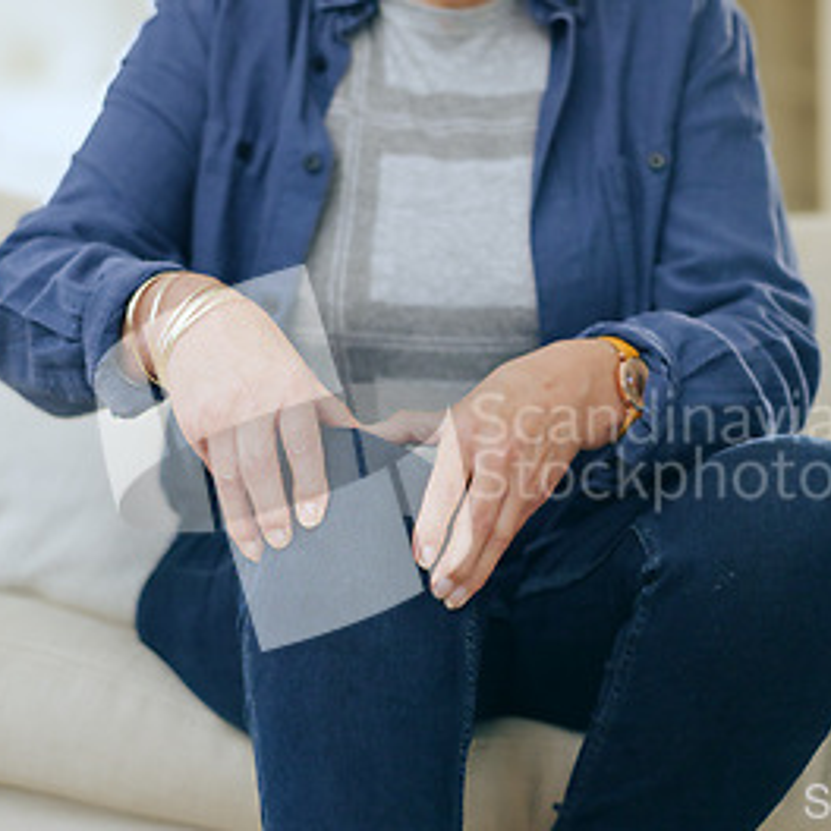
### Estimate how far from the lens the gold bracelet located at (149, 319) is. Reply in plain English.
Roughly 115.0 cm.

### Estimate how far from the lens point (495, 448) is. Reply in plain English.
Roughly 111.0 cm.

### Estimate how far from the lens point (524, 659) is. Reply in plain English.
Roughly 123.5 cm.

### Estimate how far from the lens point (816, 571) is. Reply in plain English.
Roughly 111.4 cm.

### Estimate how far from the lens point (772, 565) is. Reply in plain English.
Roughly 111.3 cm.

### Taking depth into account, what's the distance between point (495, 448) and the gold bracelet located at (149, 319)? Reply in plain English.
Around 22.0 cm, point to point.

